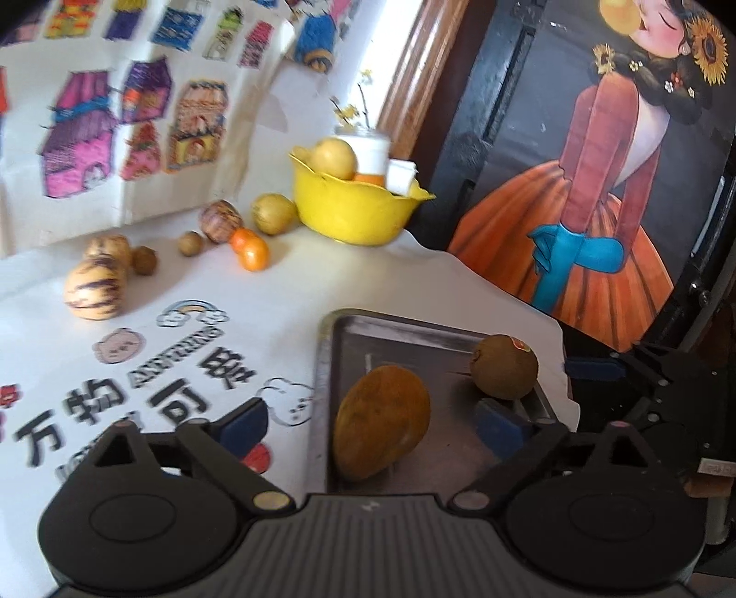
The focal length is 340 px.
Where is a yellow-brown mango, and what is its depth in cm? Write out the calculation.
Pixel: (381, 421)
Edges: (349, 390), (404, 456)
Span in pixels = √((404 − 349)² + (456 − 390)²) = 86 px
Actual span ≈ 4.8 cm
Depth = focal length × actual span / span in pixels = 340 × 4.8 / 86 = 19.0 cm
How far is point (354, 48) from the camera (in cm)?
43.7
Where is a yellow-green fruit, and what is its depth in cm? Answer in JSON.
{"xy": [273, 214], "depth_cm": 40.0}
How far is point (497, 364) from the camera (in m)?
0.259
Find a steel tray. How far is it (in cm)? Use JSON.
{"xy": [414, 333], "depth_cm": 32.0}
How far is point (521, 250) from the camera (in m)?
0.741
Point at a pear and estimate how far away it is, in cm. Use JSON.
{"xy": [333, 158], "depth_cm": 36.7}
